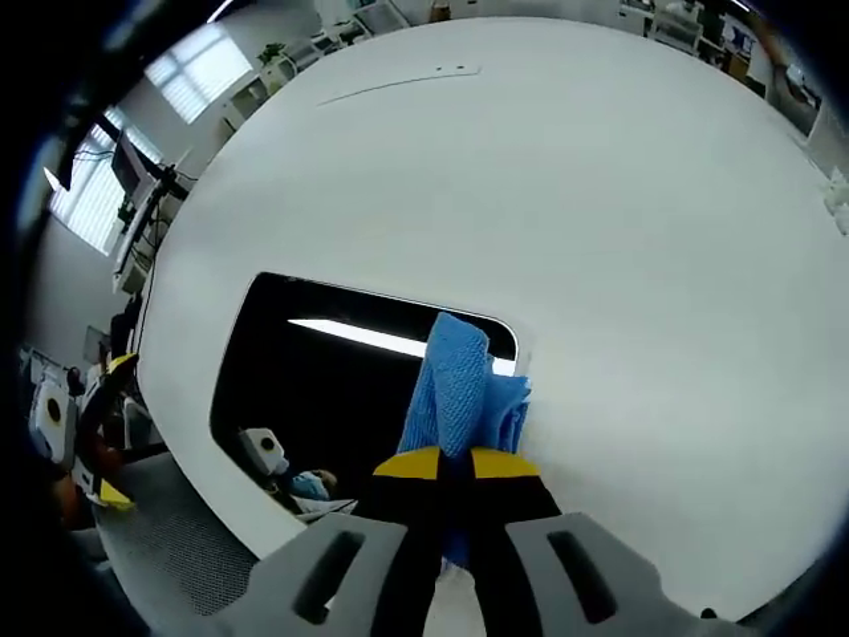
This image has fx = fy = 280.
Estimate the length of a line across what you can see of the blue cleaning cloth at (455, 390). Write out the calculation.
Physical size: about 4.8 cm
Edge pixels: (417, 381), (526, 409)
Size in the image = sqrt((526 - 417)^2 + (409 - 381)^2) = 113 px
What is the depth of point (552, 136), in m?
0.195
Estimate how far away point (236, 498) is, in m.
0.152
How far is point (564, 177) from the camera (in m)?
0.176
